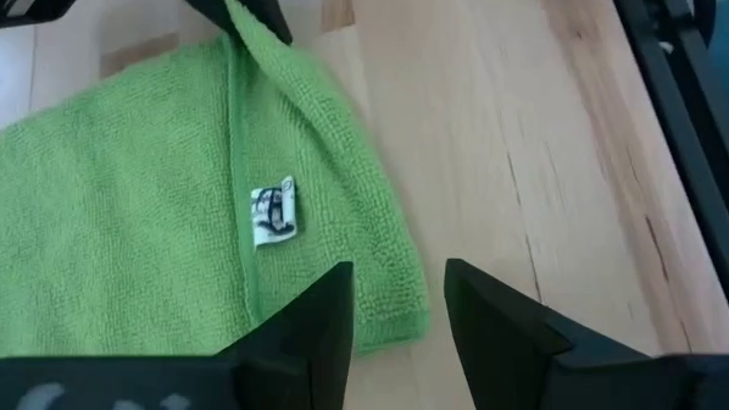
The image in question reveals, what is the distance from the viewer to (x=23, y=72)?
0.720 ft

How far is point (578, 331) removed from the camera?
0.216 ft

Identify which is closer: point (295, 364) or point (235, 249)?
point (295, 364)

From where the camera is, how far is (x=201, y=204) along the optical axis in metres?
0.168

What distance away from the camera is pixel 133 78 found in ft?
0.631

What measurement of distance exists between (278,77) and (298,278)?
7.8cm

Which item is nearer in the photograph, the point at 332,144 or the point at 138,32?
the point at 332,144

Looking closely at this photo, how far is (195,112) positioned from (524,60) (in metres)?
0.144

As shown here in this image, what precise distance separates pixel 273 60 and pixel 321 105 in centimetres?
2.8

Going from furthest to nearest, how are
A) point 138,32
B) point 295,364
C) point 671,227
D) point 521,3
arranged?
point 138,32
point 521,3
point 671,227
point 295,364

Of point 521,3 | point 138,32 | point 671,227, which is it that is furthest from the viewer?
point 138,32

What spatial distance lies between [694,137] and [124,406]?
0.180 meters

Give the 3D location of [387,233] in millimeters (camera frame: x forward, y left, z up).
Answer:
(136, -8, -10)

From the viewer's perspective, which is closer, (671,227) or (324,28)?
(671,227)

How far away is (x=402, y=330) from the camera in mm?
131

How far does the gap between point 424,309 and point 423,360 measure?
0.078ft

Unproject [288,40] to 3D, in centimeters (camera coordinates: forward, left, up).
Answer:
(17.0, 3.3, 7.1)

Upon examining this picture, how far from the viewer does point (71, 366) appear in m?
0.035

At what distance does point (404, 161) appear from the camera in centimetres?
16.1

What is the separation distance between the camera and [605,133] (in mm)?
147

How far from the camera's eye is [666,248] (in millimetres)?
134

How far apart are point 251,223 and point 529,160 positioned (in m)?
0.111

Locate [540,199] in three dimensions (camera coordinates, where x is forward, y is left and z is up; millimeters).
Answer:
(146, -65, 2)
